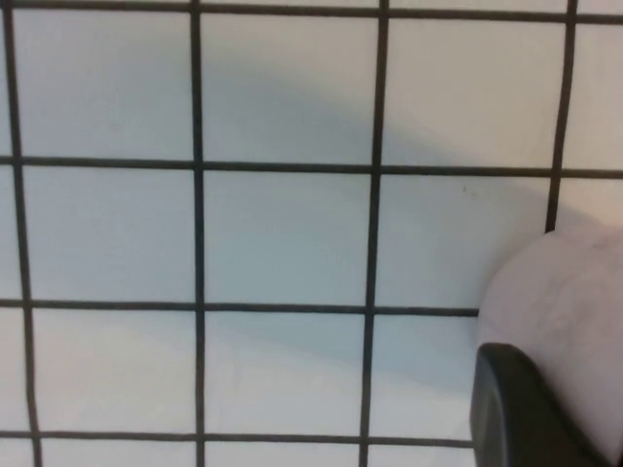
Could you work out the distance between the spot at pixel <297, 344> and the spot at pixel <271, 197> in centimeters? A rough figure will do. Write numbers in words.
five centimetres
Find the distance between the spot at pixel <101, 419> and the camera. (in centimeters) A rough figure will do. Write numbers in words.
eighteen centimetres
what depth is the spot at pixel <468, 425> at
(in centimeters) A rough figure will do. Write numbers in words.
eighteen centimetres
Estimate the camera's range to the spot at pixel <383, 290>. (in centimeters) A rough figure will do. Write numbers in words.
eighteen centimetres
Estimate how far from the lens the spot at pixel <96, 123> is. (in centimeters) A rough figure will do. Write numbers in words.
seventeen centimetres
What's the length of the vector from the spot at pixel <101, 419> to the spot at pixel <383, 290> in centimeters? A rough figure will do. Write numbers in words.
nine centimetres
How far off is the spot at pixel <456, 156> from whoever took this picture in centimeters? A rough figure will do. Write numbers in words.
seventeen centimetres
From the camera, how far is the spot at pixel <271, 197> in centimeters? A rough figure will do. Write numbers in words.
seventeen centimetres
